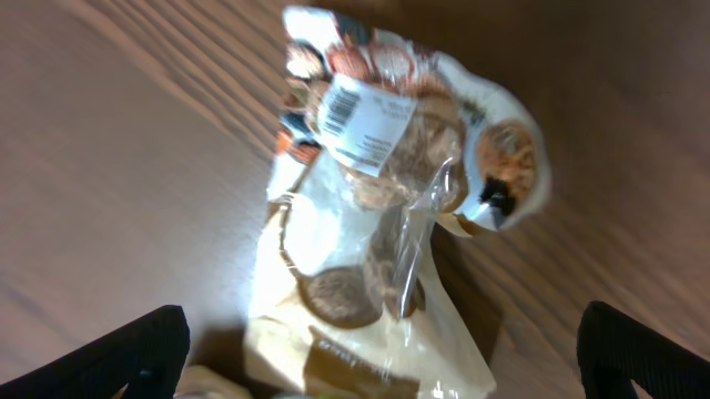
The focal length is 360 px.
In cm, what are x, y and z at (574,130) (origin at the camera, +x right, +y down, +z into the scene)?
(11.4, -3.7, 18.7)

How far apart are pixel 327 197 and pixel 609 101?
0.15 metres

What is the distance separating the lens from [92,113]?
0.689 feet

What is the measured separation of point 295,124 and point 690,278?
0.778 feet

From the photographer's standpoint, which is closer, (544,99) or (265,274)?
(544,99)

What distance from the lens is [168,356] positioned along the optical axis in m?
0.09

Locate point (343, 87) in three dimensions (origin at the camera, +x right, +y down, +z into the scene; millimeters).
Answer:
(-7, -55, 176)

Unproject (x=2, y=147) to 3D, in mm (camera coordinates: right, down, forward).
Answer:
(-220, -32, 222)

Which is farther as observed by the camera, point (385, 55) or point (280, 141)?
point (280, 141)

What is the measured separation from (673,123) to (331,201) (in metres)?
0.18

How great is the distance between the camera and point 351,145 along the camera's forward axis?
17.3cm

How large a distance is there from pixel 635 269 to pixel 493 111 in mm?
142

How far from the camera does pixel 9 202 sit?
231mm

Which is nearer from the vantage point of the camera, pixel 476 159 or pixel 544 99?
pixel 476 159

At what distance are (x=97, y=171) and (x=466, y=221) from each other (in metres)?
0.22

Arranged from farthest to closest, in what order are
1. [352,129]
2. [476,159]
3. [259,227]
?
[259,227] → [352,129] → [476,159]

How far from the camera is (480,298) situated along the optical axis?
21.7 centimetres

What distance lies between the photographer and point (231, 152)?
0.21 meters

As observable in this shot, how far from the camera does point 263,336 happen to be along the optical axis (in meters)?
0.23

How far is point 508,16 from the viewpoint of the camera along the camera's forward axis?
6.93 inches

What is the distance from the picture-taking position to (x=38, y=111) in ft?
0.70

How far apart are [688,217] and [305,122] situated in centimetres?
21.3

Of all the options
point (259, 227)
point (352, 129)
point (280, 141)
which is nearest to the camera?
point (352, 129)
